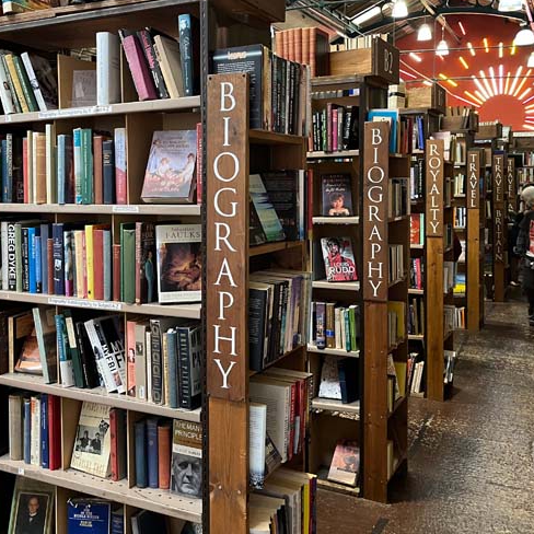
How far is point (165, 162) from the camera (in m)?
2.38
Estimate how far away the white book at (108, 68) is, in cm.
243.6
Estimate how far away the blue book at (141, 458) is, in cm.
245.5
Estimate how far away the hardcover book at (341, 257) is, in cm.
393.8
